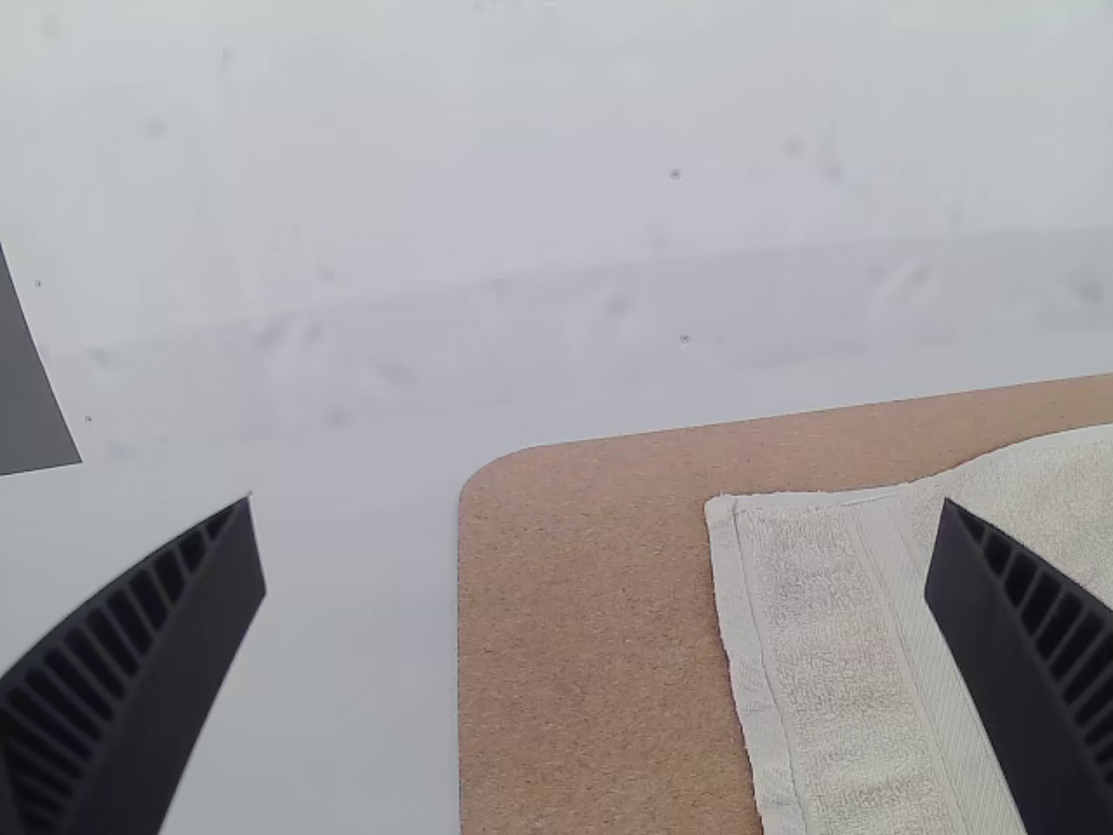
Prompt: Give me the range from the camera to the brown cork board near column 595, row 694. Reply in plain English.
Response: 0.338 meters, roughly.

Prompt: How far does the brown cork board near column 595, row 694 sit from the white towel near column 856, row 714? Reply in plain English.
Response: Around 0.095 meters.

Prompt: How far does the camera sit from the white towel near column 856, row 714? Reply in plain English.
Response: It's roughly 0.317 meters from the lens.

